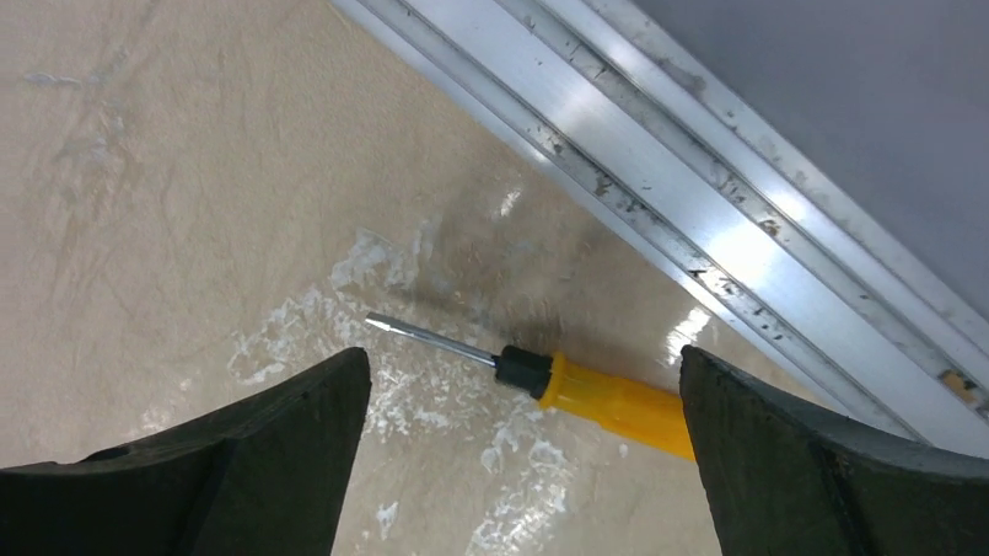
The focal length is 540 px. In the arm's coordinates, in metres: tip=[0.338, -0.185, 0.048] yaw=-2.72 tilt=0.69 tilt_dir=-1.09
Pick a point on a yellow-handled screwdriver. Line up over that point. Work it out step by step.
Yellow-handled screwdriver: at (638, 411)
Spot straight below the gripper: (529, 333)
Error right in the image ~ 0.035 m
Error up in the image ~ -0.021 m
Image right, in the arm's axes = (cos(yaw), sin(yaw)) = (cos(-2.72), sin(-2.72)) = (-0.912, -0.409)
Image up, in the arm's axes = (-sin(yaw), cos(yaw)) = (0.409, -0.912)
Move = error right * image right + error up * image up = 0.035 * (-0.912, -0.409) + (-0.021) * (0.409, -0.912) = (-0.041, 0.005) m
New position = tip + move = (0.338, -0.185) + (-0.041, 0.005) = (0.297, -0.180) m
Distance to move = sqrt((-0.041)**2 + 0.005**2) = 0.041 m
Lined up before the move (within 0.02 m)? 0.041 >= 0.02, so no
